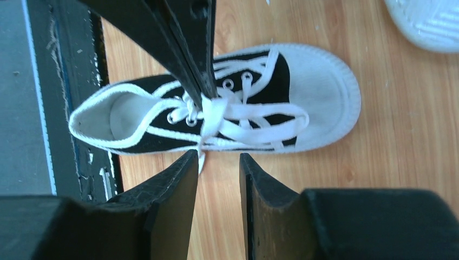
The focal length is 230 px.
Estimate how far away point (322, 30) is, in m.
0.202
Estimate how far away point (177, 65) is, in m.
0.117
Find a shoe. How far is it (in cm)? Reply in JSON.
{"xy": [284, 109], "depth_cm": 15.8}
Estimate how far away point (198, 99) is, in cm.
14.5
